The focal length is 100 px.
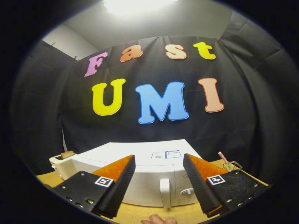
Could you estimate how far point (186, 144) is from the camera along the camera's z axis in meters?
0.34

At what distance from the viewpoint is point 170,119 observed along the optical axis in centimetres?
63.7

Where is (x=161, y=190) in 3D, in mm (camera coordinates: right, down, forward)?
(20, 186, 148)

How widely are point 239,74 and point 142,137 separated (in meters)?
0.95

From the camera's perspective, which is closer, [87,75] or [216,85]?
[216,85]

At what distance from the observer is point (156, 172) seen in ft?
0.59

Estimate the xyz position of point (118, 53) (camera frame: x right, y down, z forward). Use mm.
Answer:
(-323, -663, 823)

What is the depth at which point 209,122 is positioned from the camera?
0.58m

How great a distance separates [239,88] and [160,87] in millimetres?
601

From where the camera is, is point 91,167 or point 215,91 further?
point 215,91

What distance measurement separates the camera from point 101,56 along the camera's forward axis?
0.85 meters

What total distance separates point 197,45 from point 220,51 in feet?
0.75

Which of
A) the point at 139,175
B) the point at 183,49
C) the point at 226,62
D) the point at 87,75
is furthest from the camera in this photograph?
the point at 87,75

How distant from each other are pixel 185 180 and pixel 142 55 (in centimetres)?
95.5

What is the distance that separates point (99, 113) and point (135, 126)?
32.0 cm

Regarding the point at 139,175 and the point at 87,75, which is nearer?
the point at 139,175

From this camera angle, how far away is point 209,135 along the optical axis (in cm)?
56.0

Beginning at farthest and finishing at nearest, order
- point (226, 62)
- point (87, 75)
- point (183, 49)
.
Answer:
point (87, 75), point (183, 49), point (226, 62)

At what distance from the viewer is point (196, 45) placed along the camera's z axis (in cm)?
69.2

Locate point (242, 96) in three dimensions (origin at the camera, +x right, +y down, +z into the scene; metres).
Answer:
(0.662, -0.138, 0.499)

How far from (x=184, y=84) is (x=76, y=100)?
95.4 centimetres

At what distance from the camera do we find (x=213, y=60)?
0.64 m

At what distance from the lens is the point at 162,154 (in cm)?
27.2
